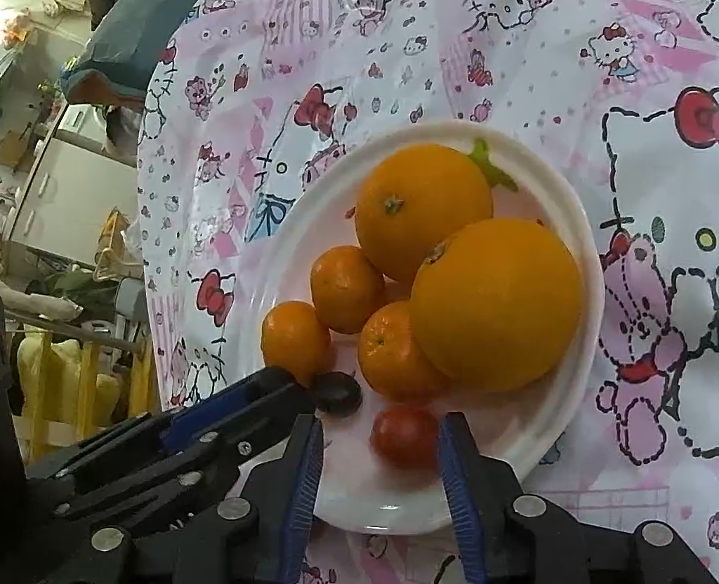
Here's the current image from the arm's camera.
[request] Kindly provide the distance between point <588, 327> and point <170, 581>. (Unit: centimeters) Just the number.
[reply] 13.6
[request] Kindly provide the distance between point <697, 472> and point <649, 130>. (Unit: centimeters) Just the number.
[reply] 12.5
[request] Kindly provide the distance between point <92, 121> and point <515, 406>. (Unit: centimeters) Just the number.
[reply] 283.8
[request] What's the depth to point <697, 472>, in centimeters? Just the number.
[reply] 9.5
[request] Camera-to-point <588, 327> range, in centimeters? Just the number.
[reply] 12.8
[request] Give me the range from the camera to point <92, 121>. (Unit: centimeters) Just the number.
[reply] 214.0
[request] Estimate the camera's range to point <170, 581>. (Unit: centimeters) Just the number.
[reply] 6.1
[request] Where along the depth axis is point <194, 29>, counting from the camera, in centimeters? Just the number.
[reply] 41.3
